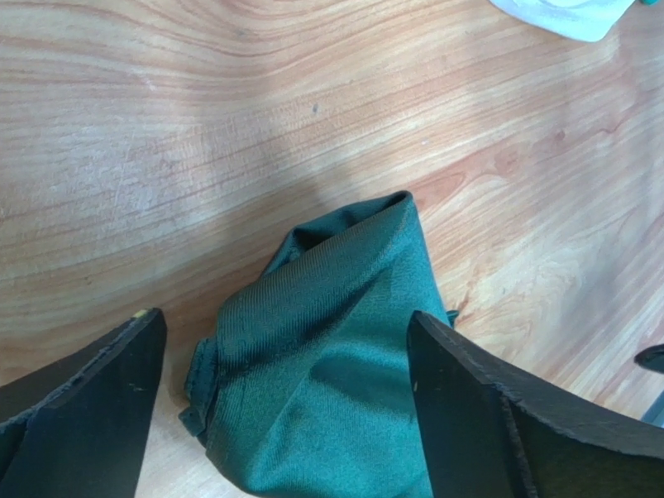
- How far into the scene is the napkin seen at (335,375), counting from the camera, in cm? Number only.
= 16.9
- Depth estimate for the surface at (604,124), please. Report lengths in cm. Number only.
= 31.7
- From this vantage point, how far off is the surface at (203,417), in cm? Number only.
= 15.3
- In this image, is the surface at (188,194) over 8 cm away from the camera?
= yes
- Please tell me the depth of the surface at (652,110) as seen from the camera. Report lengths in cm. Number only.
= 35.9
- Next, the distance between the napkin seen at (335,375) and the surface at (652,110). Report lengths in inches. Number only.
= 12.0
